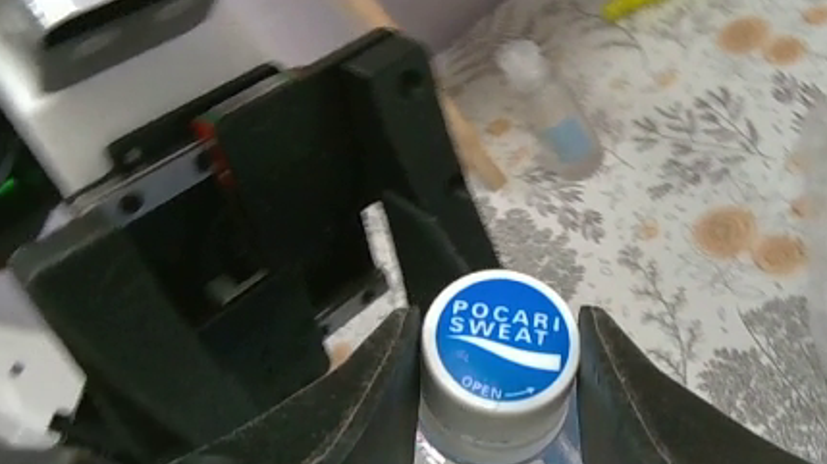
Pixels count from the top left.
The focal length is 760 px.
What is the depth of the small bottle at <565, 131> relative to the white cap at <500, 339>, as seen from the camera: closer or farther?
farther

is a 80mm opening between the fingers wide enough for the small bottle? Write 1 for yes and 0 for no.
1

From what you can see on screen, is the small bottle up or down from the white cap at <500, 339>?
up

Tell me which way the small bottle should move sideways to be centred in the frame.
left

